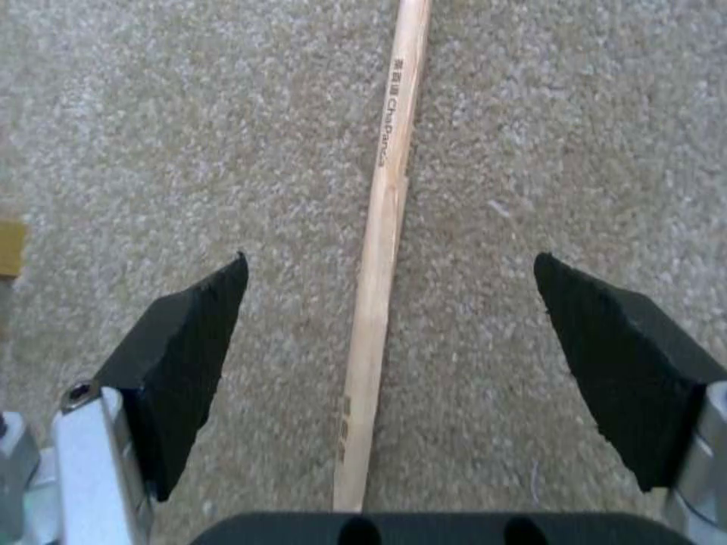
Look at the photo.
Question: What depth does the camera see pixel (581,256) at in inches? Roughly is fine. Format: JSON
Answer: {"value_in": 5}

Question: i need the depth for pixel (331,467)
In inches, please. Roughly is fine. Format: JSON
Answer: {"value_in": 6}

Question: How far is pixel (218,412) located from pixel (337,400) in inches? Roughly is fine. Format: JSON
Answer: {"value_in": 2}

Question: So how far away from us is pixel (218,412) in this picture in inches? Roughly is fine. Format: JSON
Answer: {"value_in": 6}

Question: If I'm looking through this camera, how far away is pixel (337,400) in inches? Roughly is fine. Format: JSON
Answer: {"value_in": 6}

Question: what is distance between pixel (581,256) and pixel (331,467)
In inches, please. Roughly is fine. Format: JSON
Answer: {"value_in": 4}

